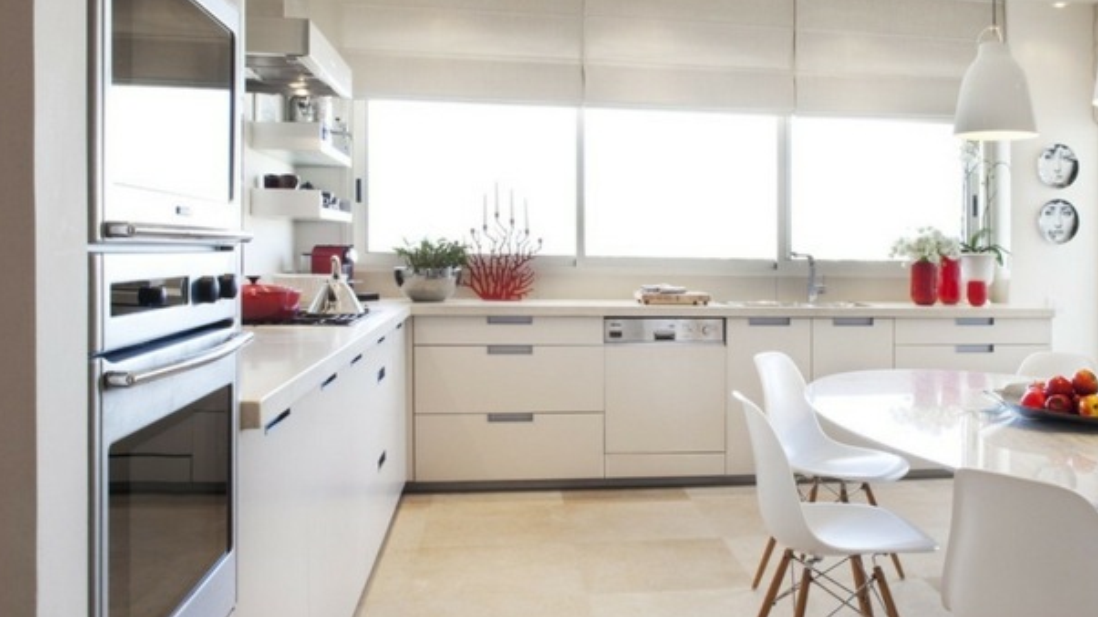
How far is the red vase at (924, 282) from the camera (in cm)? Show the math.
Opposite edges: (924, 259), (924, 306)
Actual size ≈ 25.8 cm
Apparent size = 306 - 259 = 47 px
Focal length ≈ 1000 px
Depth = focal length * actual size / apparent size = 1000 * 25.8 / 47 = 548.9 cm
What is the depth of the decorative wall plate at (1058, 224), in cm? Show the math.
Opposite edges: (1059, 198), (1059, 245)
Actual size ≈ 27.6 cm
Apparent size = 245 - 198 = 47 px
Depth = focal length * actual size / apparent size = 1000 * 27.6 / 47 = 587.2 cm
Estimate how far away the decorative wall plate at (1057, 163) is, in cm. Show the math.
Opposite edges: (1057, 143), (1057, 189)
Actual size ≈ 27.0 cm
Apparent size = 189 - 143 = 46 px
Depth = focal length * actual size / apparent size = 1000 * 27.0 / 46 = 587.0 cm
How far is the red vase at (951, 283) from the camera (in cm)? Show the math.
Opposite edges: (949, 256), (949, 305)
Actual size ≈ 27.0 cm
Apparent size = 305 - 256 = 49 px
Depth = focal length * actual size / apparent size = 1000 * 27.0 / 49 = 551.0 cm
